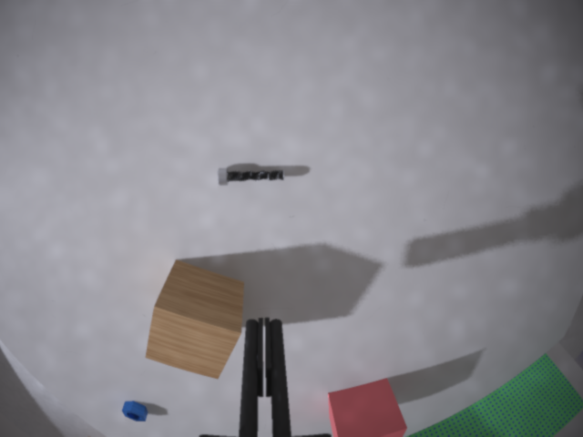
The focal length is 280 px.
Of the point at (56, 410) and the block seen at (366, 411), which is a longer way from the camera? The point at (56, 410) is further away.
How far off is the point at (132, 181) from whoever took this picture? I'd say 13.8 centimetres.
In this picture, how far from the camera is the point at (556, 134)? Its depth is about 15.9 centimetres.
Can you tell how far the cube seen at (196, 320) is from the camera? That's 12.3 centimetres.
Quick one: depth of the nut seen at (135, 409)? Maybe 21.2 centimetres.
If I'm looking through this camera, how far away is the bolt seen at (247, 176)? 13.9 centimetres or so.
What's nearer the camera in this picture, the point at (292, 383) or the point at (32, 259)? The point at (32, 259) sits closer.
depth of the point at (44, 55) Looks like 9.8 centimetres.
